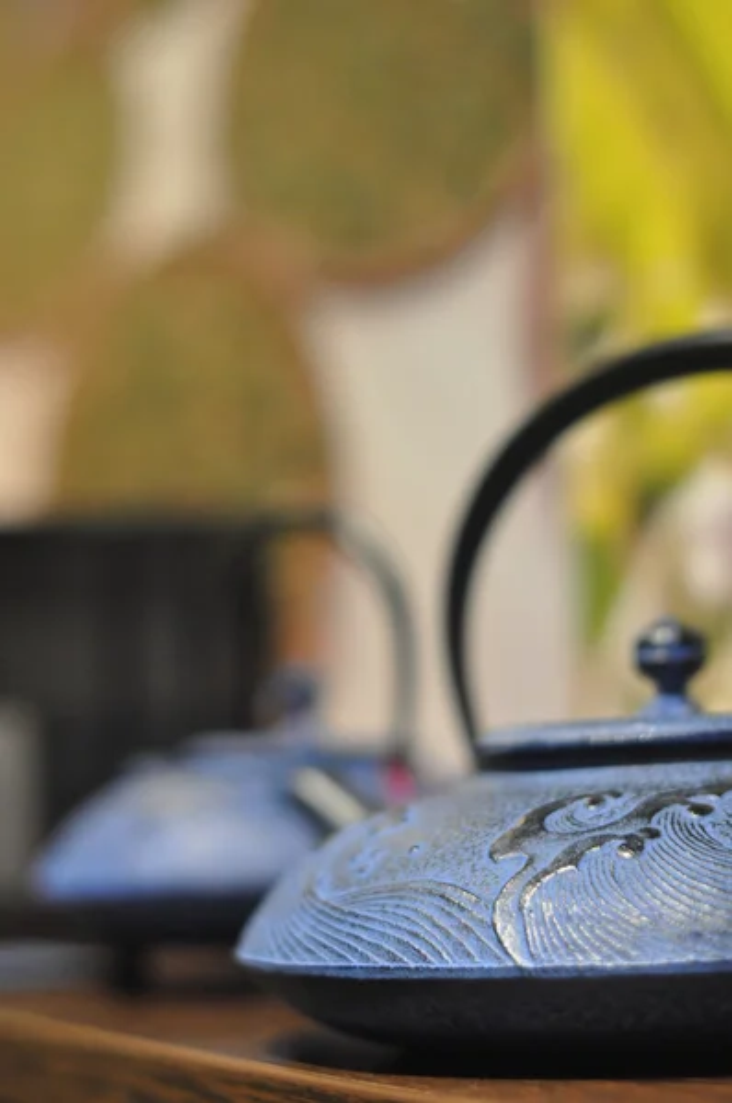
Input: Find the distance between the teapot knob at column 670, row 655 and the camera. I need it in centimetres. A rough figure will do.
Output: 66 cm
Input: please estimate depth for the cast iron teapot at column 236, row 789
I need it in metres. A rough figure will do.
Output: 0.87 m
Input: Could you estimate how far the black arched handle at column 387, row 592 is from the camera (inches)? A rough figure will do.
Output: 39 in
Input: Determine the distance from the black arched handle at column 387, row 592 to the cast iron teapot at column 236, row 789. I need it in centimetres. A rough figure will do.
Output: 13 cm
